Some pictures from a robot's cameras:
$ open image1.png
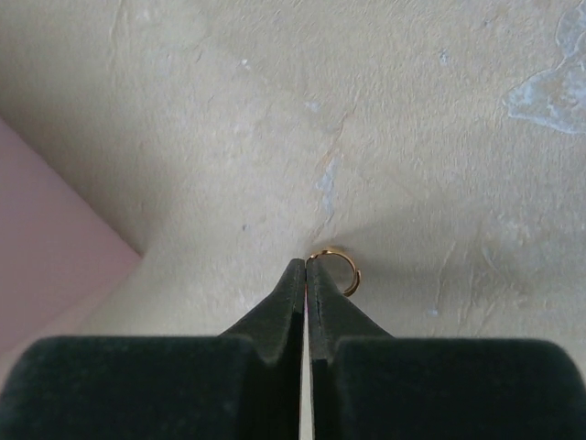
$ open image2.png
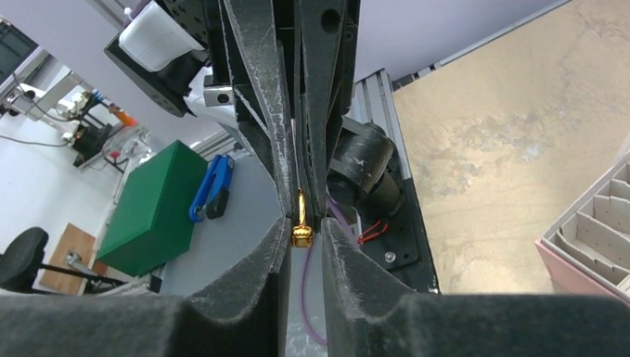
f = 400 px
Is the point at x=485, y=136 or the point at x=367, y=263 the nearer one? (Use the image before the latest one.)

The point at x=485, y=136.

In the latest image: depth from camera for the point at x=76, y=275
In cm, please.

236.1 centimeters.

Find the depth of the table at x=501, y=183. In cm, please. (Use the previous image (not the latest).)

13.4 centimeters.

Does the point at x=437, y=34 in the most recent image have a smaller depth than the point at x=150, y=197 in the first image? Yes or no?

No.

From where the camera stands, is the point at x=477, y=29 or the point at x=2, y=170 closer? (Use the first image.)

The point at x=477, y=29.

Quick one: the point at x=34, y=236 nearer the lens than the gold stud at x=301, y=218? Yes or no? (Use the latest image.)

No.

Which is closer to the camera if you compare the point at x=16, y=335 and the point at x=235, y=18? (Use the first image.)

The point at x=16, y=335.

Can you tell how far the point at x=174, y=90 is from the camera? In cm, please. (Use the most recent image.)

50.4 centimeters.

